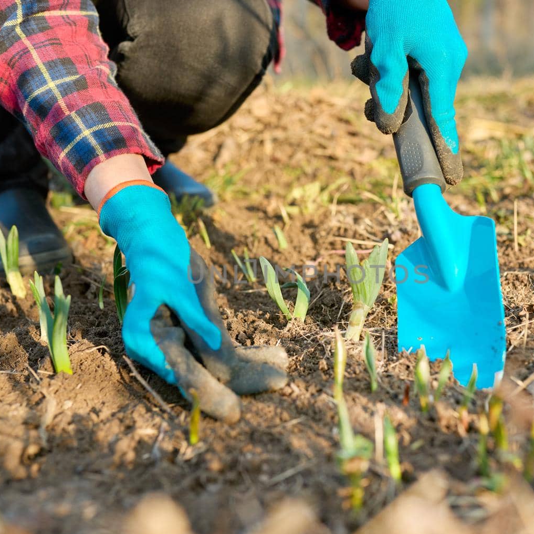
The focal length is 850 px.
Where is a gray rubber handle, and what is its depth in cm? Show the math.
Position in the image: (416, 145)
Opposite edges: (411, 72), (421, 184)
Size in pixels = sqrt((421 - 411)^2 + (184 - 72)^2) = 112 px
Real size ≈ 9.8 cm
Depth = focal length * real size / size in pixels = 850 * 9.8 / 112 = 74.4 cm
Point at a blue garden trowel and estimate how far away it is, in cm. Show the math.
Position in the image: (447, 266)
Opposite edges: (409, 80), (479, 387)
Size in pixels = sqrt((479 - 409)^2 + (387 - 80)^2) = 315 px
Real size ≈ 27.4 cm
Depth = focal length * real size / size in pixels = 850 * 27.4 / 315 = 73.9 cm
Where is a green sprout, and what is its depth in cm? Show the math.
Position in the image: (352, 454)
Opposite edges: (342, 395), (360, 510)
Size in pixels = sqrt((360 - 342)^2 + (510 - 395)^2) = 116 px
Real size ≈ 7.6 cm
Depth = focal length * real size / size in pixels = 850 * 7.6 / 116 = 55.7 cm
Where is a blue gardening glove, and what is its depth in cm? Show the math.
Position in the image: (180, 306)
Opposite edges: (115, 189), (239, 416)
Size in pixels = sqrt((239 - 115)^2 + (416 - 189)^2) = 259 px
Real size ≈ 20.5 cm
Depth = focal length * real size / size in pixels = 850 * 20.5 / 259 = 67.3 cm
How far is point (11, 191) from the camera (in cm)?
104.3
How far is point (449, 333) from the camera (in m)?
0.735
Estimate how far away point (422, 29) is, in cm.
73.8
